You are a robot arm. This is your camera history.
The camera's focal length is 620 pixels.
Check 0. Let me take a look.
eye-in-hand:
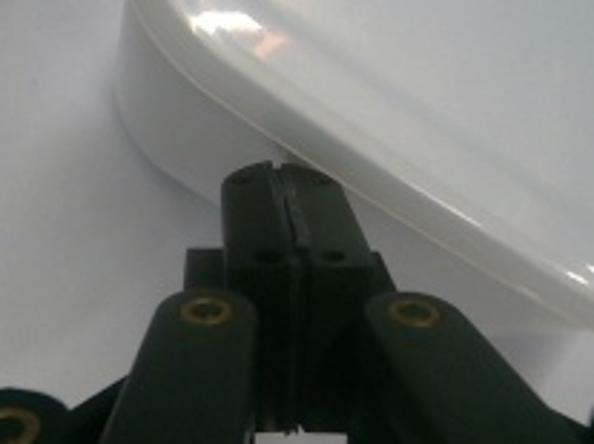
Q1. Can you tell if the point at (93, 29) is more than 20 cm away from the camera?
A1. Nope.

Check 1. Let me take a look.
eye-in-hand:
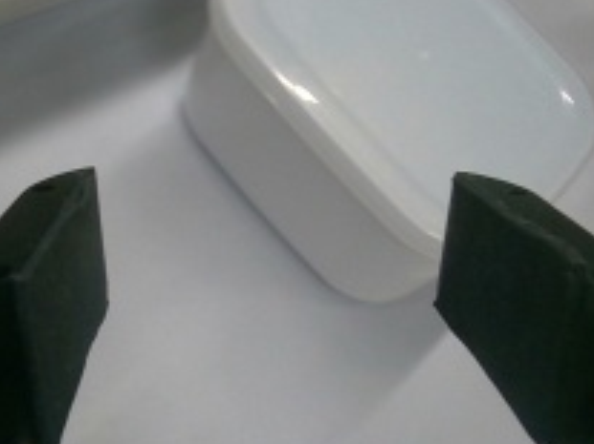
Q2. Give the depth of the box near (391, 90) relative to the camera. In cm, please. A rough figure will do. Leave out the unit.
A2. 20

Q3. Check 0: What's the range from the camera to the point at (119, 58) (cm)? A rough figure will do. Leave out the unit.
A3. 14

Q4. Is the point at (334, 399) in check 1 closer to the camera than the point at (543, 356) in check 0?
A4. Nope.

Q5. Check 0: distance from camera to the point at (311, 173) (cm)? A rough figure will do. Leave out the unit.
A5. 12

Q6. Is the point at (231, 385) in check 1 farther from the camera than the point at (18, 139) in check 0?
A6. Yep.

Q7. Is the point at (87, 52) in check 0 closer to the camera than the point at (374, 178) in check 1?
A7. Yep.

